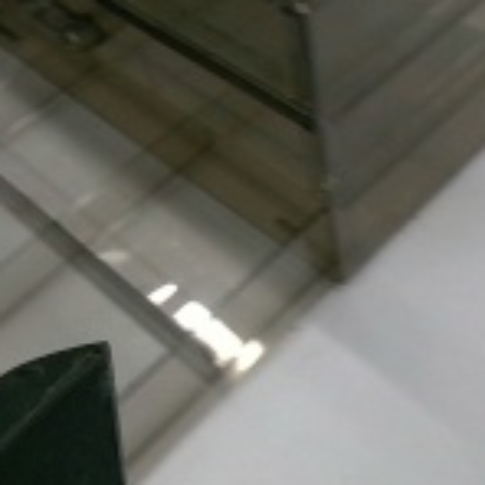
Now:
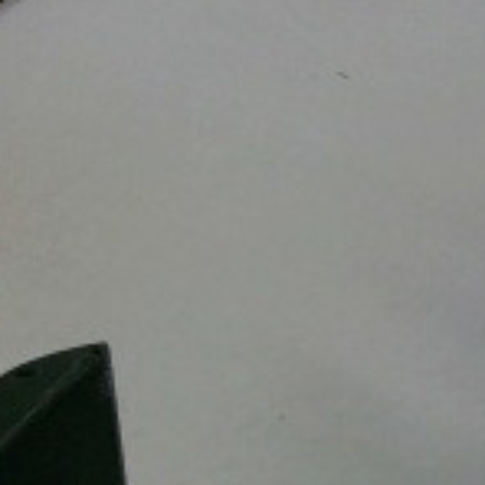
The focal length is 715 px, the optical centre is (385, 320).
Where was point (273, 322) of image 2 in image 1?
out of view
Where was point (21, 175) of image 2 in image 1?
out of view
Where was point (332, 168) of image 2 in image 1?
out of view
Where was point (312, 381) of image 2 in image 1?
out of view
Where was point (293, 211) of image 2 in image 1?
out of view
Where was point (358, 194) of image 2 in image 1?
out of view
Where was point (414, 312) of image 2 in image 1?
out of view
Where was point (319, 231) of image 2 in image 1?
out of view
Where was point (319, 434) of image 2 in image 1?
out of view
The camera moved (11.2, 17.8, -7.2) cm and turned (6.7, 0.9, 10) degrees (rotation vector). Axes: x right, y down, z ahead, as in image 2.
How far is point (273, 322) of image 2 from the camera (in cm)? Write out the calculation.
Same point in image 1: out of view, so can't triangulate
Depth ≈ 17.1 cm
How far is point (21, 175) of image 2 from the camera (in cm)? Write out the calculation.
Same point in image 1: out of view, so can't triangulate
Depth ≈ 21.9 cm
